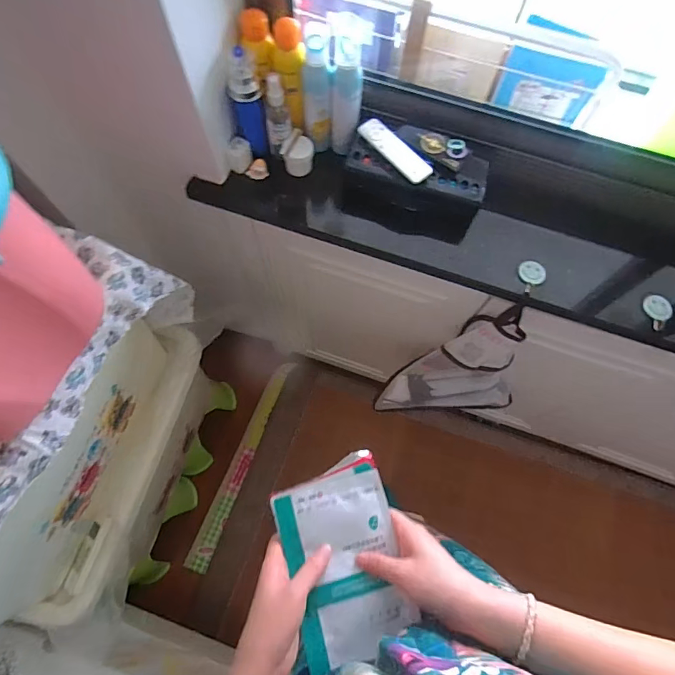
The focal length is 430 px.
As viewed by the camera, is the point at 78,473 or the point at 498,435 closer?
the point at 78,473

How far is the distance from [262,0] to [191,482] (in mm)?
1270

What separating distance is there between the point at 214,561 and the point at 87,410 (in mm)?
895

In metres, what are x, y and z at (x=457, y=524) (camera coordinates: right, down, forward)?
(0.396, 0.618, 1.433)

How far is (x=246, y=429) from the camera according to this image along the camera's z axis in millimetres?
1478

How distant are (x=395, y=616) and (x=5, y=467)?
0.457m

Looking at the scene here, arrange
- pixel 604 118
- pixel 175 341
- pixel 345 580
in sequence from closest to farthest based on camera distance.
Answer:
pixel 345 580, pixel 175 341, pixel 604 118

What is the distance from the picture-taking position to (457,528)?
142.9 centimetres

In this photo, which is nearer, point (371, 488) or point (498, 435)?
point (371, 488)

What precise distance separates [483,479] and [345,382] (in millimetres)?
557

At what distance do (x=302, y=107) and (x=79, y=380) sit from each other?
513 millimetres

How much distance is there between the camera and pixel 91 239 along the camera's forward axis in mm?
590

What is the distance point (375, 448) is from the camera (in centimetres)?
147.6

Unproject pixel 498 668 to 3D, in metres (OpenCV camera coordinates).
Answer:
(0.099, 0.204, 0.267)

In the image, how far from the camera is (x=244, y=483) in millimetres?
1406

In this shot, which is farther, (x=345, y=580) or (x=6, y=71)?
(x=6, y=71)

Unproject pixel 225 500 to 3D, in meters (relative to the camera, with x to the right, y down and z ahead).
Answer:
(-0.356, 0.517, 1.380)

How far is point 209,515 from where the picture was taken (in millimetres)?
1368

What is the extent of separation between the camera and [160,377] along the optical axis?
867mm

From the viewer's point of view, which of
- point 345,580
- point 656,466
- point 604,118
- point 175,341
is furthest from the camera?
point 604,118

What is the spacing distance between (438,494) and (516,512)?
0.245m

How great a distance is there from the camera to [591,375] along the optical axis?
129.7 cm

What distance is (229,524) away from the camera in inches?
53.66
